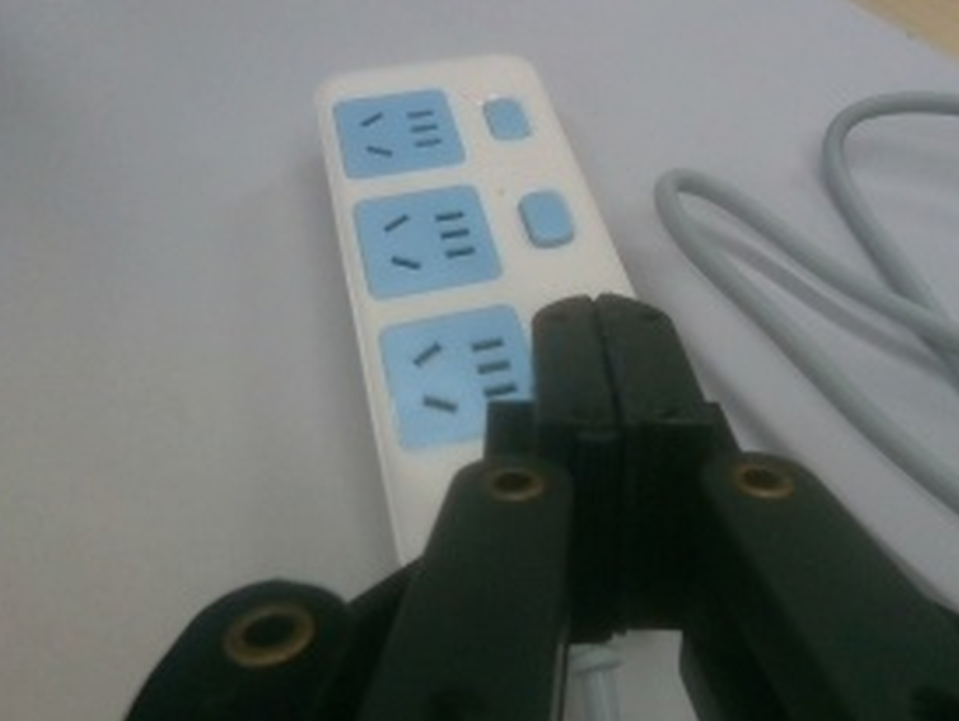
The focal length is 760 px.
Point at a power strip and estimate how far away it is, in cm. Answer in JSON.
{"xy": [474, 239], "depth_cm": 20.2}
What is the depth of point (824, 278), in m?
0.228
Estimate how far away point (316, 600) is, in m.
0.061
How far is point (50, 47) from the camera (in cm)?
27.7
